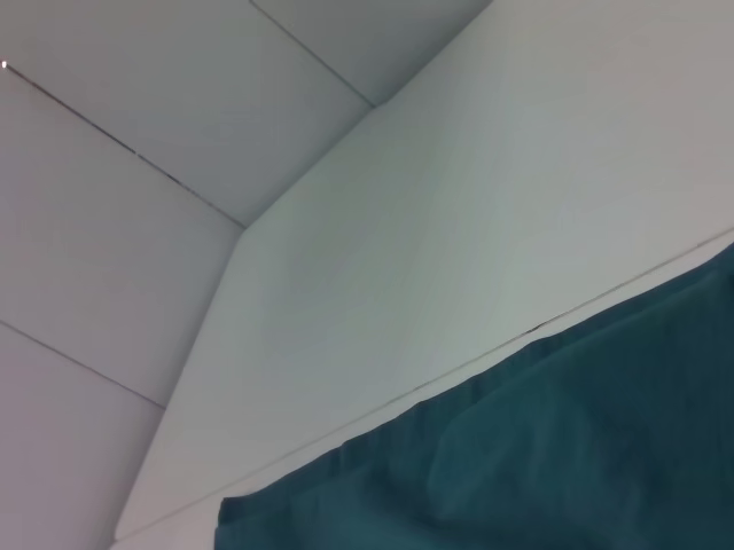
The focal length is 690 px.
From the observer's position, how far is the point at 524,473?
389 millimetres

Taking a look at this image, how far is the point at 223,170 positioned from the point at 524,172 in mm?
689

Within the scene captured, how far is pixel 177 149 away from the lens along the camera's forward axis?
1125mm

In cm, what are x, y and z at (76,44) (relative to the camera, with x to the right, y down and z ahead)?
(-42.0, -33.1, 99.1)

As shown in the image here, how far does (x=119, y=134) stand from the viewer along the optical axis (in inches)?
43.80

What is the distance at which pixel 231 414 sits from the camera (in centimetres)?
80.9

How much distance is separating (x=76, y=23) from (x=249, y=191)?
35.8 centimetres

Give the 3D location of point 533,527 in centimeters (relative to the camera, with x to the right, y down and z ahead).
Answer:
(8.3, 13.0, 36.3)

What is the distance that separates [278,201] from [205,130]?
0.560ft

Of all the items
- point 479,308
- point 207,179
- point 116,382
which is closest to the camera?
point 479,308

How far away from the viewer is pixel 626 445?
1.132ft

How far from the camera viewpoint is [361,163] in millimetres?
932

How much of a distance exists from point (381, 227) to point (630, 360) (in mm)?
420

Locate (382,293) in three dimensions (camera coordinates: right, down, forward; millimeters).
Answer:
(8, 15, 664)

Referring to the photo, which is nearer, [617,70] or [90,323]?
[617,70]

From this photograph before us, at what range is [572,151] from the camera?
0.536 meters

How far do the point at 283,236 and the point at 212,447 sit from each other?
1.178 ft

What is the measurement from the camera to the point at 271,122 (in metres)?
1.057

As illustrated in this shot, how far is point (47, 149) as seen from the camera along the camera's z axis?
1.056 m

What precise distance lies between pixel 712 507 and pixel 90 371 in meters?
0.901

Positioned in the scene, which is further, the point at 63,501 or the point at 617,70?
the point at 63,501

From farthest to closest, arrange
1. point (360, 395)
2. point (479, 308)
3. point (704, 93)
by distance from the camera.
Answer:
1. point (360, 395)
2. point (479, 308)
3. point (704, 93)

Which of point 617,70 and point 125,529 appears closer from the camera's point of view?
point 617,70
